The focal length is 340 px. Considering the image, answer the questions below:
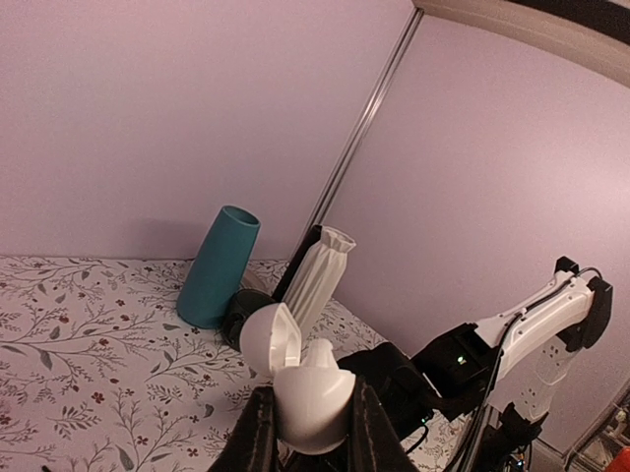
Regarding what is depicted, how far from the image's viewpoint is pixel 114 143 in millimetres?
513

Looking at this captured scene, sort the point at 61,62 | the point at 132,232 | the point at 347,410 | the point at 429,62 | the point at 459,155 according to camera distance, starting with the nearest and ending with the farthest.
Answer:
the point at 347,410 < the point at 61,62 < the point at 132,232 < the point at 459,155 < the point at 429,62

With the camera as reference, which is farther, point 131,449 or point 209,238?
point 209,238

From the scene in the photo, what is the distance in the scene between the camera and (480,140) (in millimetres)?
793

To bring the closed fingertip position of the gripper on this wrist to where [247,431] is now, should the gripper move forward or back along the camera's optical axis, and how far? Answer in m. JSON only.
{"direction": "back", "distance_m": 0.026}

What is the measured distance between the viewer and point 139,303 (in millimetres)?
535

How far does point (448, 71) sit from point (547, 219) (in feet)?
1.644

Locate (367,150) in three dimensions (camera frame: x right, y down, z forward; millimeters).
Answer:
(170, -245, 994)

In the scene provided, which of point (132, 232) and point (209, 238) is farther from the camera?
point (132, 232)

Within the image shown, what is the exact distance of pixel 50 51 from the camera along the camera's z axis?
1.153ft

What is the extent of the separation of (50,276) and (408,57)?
3.551ft

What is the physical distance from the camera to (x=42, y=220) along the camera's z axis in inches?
18.29

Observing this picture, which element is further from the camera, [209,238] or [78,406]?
[209,238]

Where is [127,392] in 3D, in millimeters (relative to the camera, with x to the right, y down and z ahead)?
(-239, 210, 357)

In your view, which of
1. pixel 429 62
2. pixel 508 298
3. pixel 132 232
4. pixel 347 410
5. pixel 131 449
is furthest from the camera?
pixel 429 62

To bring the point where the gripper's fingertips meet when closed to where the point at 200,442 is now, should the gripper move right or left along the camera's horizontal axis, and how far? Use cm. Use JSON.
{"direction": "left", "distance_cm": 13.9}

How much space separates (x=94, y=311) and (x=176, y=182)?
1.025 ft

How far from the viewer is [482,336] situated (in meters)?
0.320

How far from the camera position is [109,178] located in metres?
0.537

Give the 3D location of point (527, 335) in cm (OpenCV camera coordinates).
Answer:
(24.1, 11.7, 31.1)

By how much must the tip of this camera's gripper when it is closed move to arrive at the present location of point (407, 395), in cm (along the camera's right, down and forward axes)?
(8.7, 10.0, 18.3)

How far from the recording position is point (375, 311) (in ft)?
3.088

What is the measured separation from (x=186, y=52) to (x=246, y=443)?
631 mm

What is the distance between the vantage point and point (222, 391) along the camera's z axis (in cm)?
45.1

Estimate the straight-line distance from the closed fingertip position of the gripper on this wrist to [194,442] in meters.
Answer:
0.355

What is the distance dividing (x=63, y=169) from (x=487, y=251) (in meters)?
0.935

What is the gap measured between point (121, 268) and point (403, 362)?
0.565m
